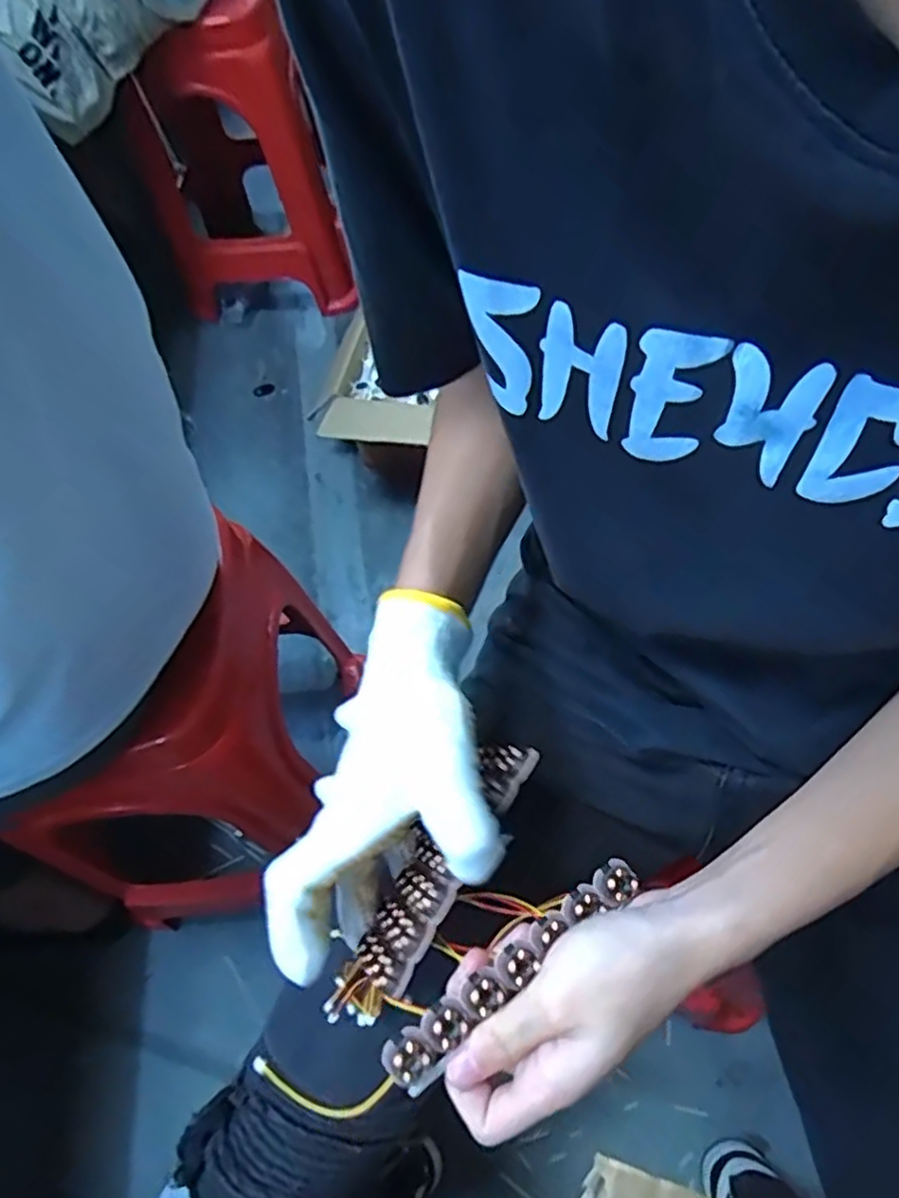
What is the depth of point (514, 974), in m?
0.301
